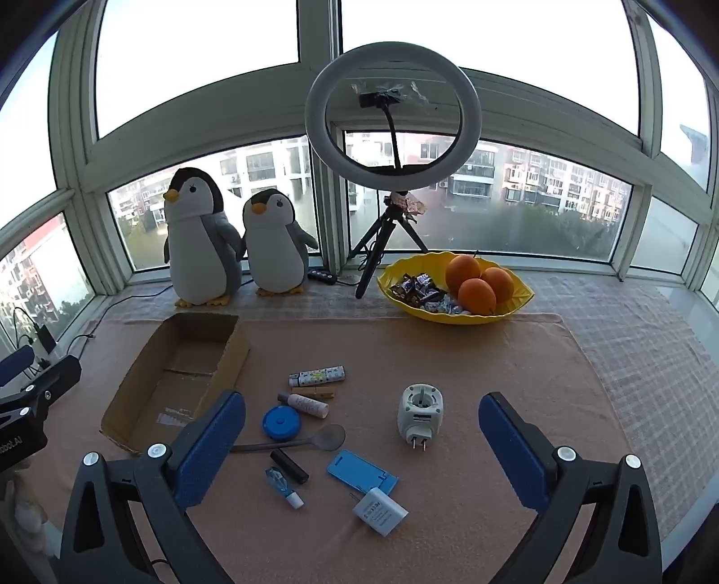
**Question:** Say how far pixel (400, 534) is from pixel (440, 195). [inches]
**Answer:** Roughly 23.8 inches.

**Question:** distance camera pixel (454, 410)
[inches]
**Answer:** Roughly 13.4 inches.

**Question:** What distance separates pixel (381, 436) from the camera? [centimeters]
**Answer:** Roughly 31.8 centimeters.

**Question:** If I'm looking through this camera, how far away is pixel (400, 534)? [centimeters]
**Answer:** Roughly 22.0 centimeters.

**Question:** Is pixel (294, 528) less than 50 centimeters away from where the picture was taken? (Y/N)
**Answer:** Y.

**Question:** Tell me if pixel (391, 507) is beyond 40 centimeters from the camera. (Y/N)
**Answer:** N.

